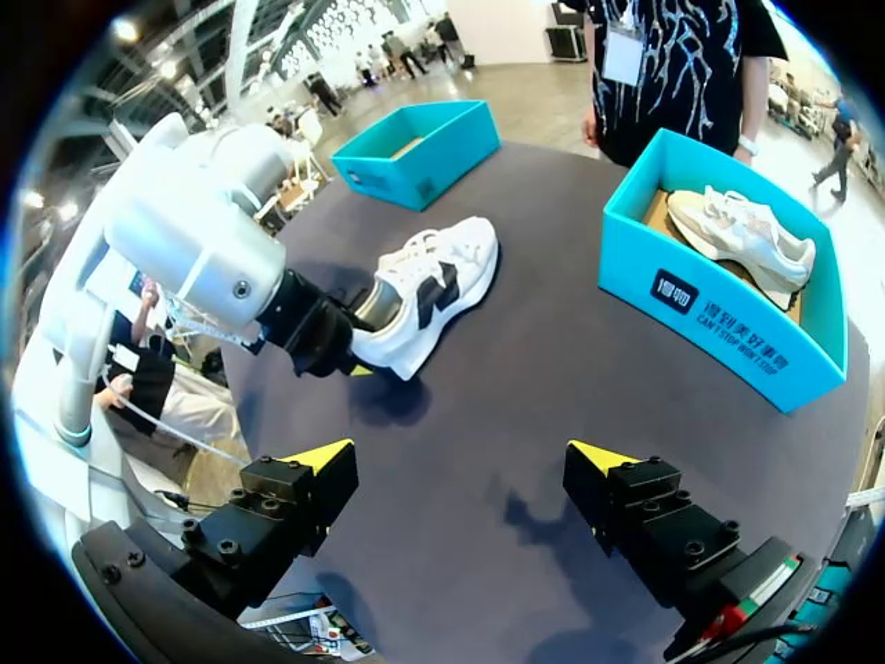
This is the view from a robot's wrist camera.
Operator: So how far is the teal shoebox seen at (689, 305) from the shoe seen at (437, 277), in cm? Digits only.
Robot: 32.2
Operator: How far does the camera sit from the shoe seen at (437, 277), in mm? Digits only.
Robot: 379
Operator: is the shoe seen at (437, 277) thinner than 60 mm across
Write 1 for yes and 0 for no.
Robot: 0
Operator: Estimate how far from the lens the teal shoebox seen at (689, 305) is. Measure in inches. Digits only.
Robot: 10.4
